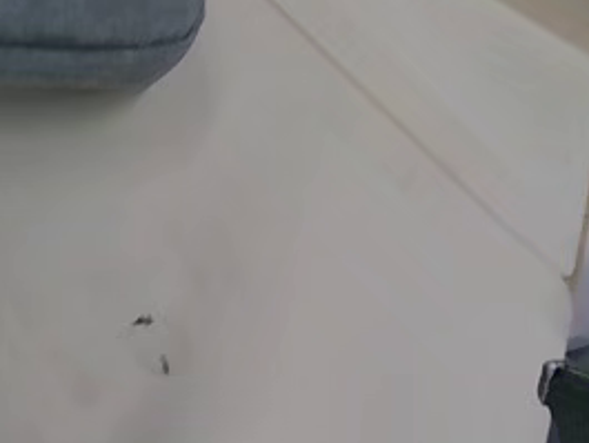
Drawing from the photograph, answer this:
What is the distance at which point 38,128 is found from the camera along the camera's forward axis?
0.208m

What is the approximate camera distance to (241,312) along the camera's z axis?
228mm

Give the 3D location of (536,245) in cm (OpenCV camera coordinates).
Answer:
(8.9, 1.0, 34.4)

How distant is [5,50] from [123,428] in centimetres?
8.4

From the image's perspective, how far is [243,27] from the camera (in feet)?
0.912

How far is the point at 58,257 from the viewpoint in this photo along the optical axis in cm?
19.7

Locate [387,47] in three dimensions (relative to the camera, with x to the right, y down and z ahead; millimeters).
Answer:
(32, -60, 328)

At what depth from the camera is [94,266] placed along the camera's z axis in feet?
0.664

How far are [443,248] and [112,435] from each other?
153mm

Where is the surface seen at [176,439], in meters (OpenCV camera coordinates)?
(-0.027, 0.051, 0.199)

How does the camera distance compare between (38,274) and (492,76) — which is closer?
(38,274)

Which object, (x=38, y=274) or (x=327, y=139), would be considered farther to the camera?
(x=327, y=139)

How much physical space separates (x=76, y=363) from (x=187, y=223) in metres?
0.054

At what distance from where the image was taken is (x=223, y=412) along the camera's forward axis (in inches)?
8.31

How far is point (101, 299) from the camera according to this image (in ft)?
0.657

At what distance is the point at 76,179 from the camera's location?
0.685 feet

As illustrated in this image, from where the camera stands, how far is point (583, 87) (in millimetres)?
410

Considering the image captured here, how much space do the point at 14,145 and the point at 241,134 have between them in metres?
0.075

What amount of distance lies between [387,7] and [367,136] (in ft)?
0.202

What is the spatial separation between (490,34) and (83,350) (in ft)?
0.804
